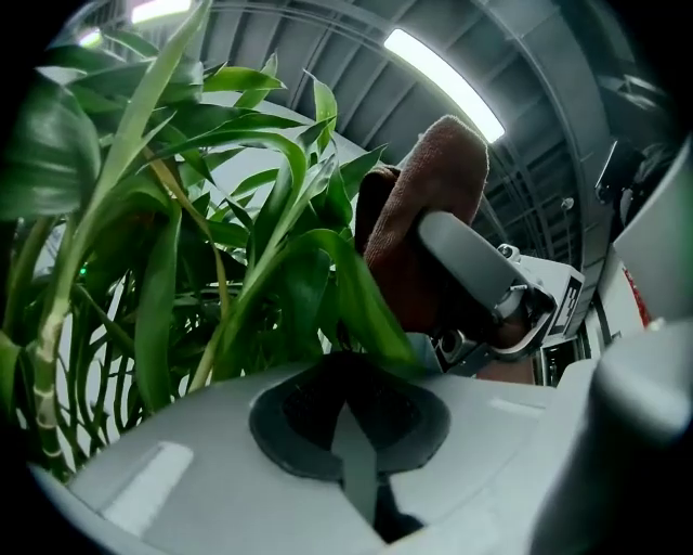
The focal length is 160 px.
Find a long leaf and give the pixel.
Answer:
(357, 294)

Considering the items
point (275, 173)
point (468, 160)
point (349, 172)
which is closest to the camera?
point (468, 160)

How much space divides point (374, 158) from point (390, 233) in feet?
0.61

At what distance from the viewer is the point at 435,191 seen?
0.09 meters

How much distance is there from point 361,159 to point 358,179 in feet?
0.10

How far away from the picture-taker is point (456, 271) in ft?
0.30

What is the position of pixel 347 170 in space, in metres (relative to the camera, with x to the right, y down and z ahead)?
(0.003, -0.140, 0.200)

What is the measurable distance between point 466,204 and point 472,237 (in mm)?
26

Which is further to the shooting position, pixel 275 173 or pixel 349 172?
pixel 275 173

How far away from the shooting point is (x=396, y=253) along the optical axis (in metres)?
0.10

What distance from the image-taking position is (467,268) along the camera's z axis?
0.09 m

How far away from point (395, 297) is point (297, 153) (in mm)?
143

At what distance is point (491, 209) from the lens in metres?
1.32

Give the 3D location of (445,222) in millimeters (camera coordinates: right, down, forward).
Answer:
(61, -31, 88)

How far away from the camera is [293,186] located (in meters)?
0.13

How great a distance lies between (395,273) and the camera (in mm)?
105

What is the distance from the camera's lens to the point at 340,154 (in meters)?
1.20
